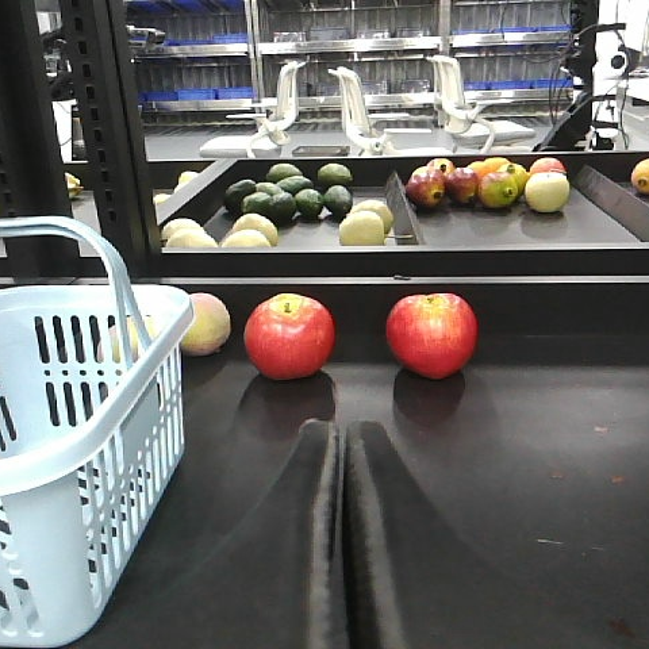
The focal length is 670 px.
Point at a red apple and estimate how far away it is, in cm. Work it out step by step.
Pixel: (431, 330)
Edge pixels: (387, 336), (476, 336)
Span in the image = 476 − 387 = 89 px
Actual span ≈ 9.4 cm
Depth = focal length × actual span / span in the image = 670 × 9.4 / 89 = 70.8 cm
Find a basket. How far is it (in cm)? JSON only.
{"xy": [23, 460], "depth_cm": 34.3}
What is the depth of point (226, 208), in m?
1.368
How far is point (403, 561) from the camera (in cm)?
7.4
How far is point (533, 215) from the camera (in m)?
1.305
